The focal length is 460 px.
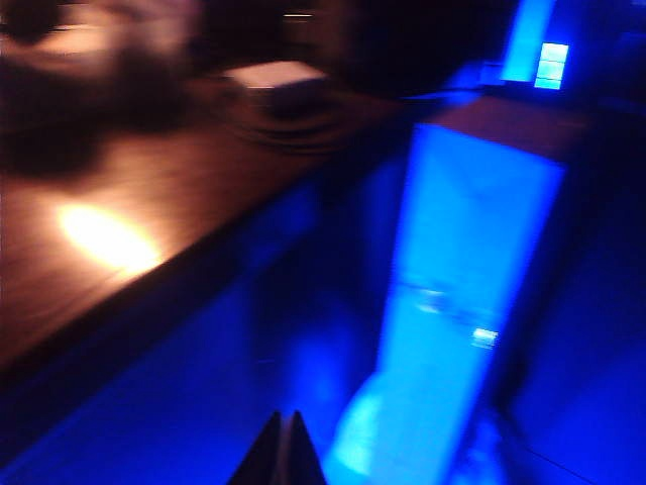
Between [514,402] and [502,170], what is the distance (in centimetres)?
82.9

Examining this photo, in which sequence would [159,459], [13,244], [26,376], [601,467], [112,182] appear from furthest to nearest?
[601,467] > [159,459] > [112,182] > [13,244] > [26,376]

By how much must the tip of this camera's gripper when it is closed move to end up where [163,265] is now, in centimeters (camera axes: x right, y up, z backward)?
(-9.9, 2.1, -20.3)

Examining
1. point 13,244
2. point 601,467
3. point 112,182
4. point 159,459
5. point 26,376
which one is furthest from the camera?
point 601,467

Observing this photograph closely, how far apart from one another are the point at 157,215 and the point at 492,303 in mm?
302

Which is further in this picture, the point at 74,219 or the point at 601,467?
the point at 601,467

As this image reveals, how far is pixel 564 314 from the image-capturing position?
125.4 cm

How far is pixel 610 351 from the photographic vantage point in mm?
1156

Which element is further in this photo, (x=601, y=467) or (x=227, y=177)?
(x=601, y=467)

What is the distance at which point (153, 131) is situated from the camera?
1.522 feet

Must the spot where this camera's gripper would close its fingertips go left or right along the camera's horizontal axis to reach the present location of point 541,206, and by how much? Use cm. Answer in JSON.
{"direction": "right", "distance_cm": 17.6}

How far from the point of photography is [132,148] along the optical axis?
435 mm

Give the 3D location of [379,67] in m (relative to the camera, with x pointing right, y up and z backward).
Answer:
(0.061, 0.211, -0.559)

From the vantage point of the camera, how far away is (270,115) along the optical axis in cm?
49.1

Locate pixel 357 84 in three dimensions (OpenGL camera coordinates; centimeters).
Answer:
(3.5, 19.0, -55.9)

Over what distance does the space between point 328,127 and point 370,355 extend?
569 mm

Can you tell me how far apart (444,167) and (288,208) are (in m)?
0.140

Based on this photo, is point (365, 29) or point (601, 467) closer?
point (365, 29)

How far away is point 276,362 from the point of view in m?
0.594

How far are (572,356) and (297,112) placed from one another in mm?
999

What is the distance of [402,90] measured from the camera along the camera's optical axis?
0.556 metres

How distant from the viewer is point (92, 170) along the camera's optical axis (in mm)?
399

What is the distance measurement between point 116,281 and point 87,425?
0.159m

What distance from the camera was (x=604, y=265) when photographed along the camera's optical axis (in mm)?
1428

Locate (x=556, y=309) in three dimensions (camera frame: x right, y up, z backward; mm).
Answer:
(626, -188, -1268)

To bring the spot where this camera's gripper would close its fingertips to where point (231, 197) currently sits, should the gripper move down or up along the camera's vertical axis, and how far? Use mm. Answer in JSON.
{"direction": "up", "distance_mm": 72}

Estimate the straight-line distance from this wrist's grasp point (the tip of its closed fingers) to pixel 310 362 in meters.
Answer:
0.607
